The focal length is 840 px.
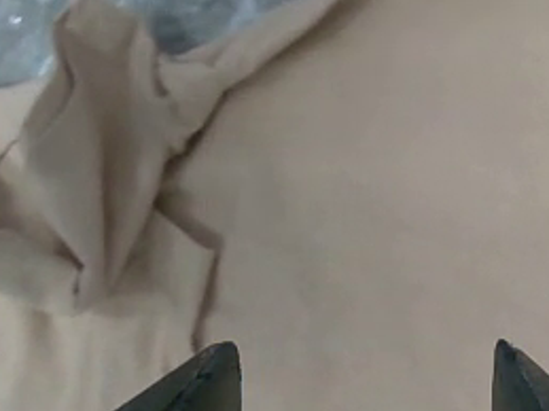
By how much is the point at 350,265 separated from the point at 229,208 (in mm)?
63

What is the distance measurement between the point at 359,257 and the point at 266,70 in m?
0.084

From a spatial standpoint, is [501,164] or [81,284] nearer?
[501,164]

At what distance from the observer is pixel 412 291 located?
0.302m

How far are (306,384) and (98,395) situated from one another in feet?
0.407

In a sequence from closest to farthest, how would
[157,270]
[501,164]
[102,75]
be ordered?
[501,164] < [102,75] < [157,270]

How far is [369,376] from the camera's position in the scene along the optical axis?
31.4 cm

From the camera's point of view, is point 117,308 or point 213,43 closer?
point 213,43

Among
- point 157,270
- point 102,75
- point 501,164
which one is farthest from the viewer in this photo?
point 157,270

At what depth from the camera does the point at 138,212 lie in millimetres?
364

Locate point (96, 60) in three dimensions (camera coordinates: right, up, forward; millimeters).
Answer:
(-70, 58, 352)

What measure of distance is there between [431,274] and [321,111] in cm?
7.7

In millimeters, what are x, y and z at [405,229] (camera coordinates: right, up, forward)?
(48, -9, 303)

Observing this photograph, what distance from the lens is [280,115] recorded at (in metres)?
0.335

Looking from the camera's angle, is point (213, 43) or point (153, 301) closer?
point (213, 43)

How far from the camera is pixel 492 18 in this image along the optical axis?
0.279m

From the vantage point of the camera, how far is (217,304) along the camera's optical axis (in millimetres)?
360

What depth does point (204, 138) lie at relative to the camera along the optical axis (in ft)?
1.178

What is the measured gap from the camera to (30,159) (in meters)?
0.346

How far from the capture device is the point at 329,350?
325 mm

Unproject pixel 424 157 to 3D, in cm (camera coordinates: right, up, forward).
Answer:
(5.4, 1.7, 29.7)

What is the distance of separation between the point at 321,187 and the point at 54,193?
108 millimetres

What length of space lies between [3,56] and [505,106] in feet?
0.878
